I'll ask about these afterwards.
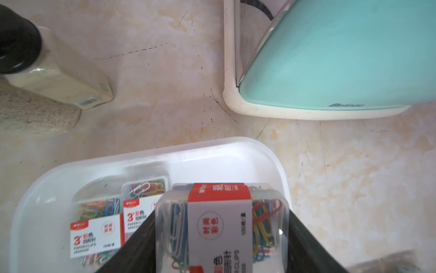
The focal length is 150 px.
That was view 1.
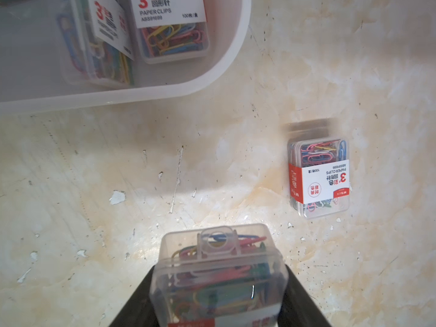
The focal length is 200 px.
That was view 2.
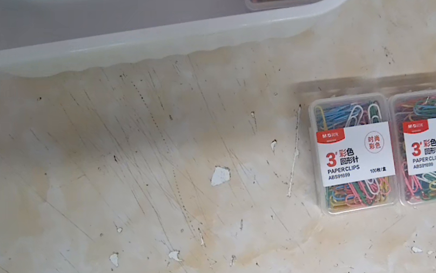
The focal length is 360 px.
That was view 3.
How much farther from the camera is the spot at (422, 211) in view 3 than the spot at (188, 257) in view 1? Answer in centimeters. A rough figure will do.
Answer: 16
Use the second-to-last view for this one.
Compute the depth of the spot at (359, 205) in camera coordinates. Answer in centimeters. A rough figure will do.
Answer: 23
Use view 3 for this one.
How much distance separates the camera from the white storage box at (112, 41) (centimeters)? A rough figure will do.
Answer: 18
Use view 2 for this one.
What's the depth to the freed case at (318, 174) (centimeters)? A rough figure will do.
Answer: 18
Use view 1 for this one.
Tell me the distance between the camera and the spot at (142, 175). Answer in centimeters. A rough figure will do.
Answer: 19
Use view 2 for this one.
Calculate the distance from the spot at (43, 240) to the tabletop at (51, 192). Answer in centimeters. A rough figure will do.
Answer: 4
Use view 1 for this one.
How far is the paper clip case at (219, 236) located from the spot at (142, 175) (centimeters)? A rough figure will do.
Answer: 15
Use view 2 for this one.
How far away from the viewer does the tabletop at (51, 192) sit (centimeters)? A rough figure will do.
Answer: 16
